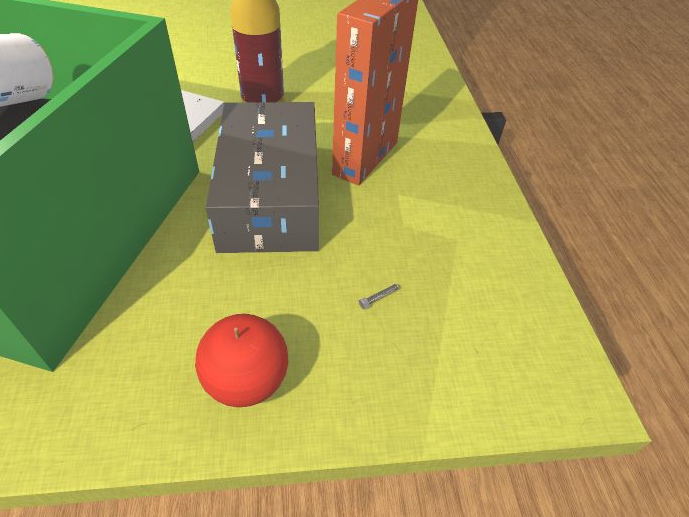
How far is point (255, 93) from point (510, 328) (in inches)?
15.99

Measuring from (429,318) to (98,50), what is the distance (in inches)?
15.44

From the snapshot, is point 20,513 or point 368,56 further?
point 20,513

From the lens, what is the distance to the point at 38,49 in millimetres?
399

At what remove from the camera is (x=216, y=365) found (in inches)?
13.12

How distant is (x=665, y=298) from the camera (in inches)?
56.01

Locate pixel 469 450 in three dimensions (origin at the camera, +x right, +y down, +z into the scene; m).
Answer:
(0.090, 0.139, 0.360)

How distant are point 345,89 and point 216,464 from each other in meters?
0.343

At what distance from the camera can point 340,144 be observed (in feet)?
1.703

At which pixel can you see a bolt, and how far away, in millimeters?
(377,296), 439 millimeters

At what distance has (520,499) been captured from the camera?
1.050 meters

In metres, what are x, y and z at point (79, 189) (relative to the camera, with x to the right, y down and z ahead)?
(-0.200, -0.052, 0.366)

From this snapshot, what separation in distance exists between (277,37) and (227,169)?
8.13 inches

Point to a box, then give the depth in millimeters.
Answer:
(371, 77), 454 millimeters

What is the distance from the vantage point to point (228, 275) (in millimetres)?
456

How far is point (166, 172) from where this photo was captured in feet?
1.583

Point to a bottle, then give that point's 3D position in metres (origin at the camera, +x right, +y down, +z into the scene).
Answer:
(257,33), at (-0.098, -0.253, 0.550)

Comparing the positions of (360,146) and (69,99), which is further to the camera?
(360,146)

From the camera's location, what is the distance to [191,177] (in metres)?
0.535
